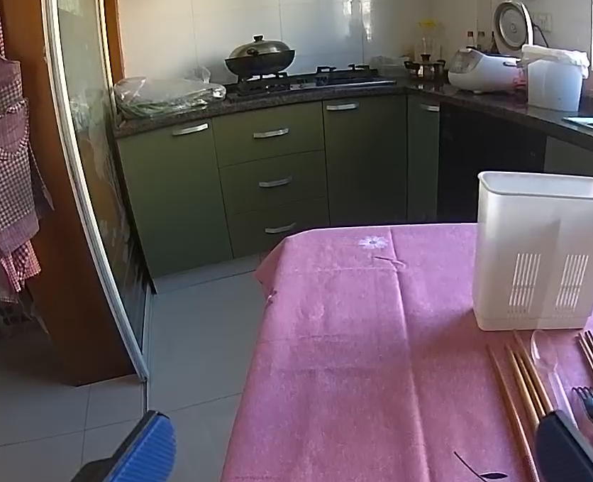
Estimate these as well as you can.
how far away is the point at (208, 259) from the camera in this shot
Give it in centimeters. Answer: 199.9 cm
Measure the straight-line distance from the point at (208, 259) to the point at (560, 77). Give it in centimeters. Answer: 163.5 cm
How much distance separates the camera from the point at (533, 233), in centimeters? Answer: 36.0 cm
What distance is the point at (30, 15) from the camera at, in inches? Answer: 36.4 in
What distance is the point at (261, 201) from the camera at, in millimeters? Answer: 1935 mm
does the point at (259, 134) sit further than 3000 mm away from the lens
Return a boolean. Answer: false
